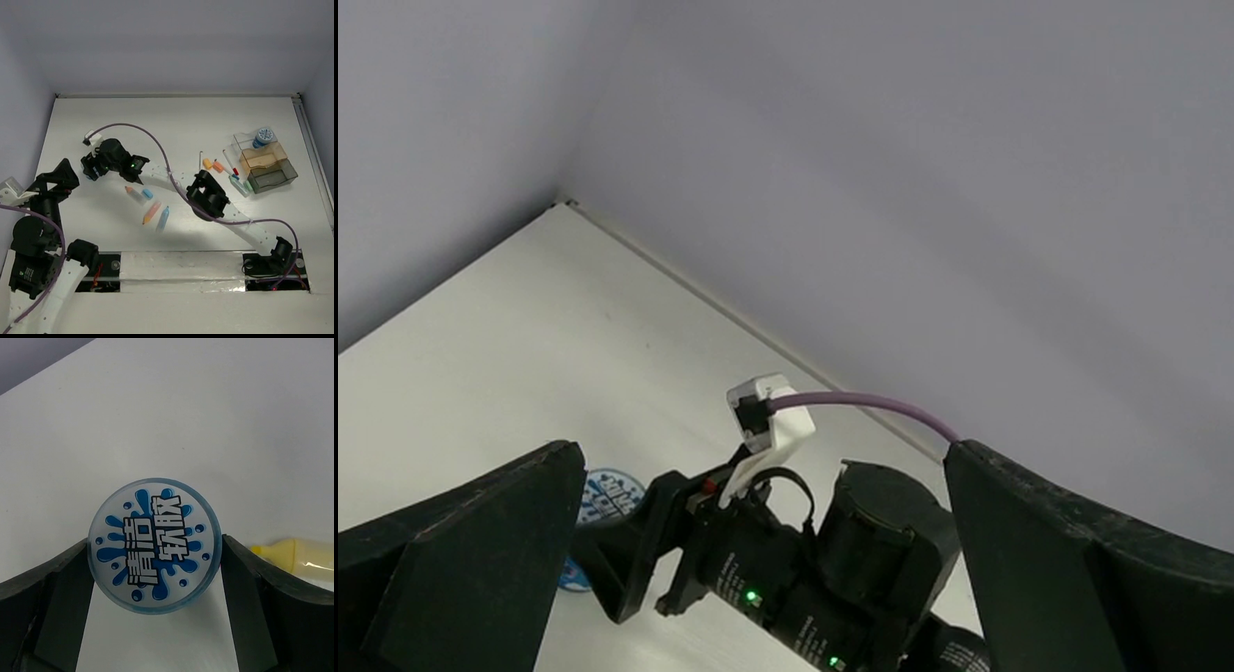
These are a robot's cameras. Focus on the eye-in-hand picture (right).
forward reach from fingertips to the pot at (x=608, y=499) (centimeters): 16
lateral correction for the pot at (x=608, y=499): left
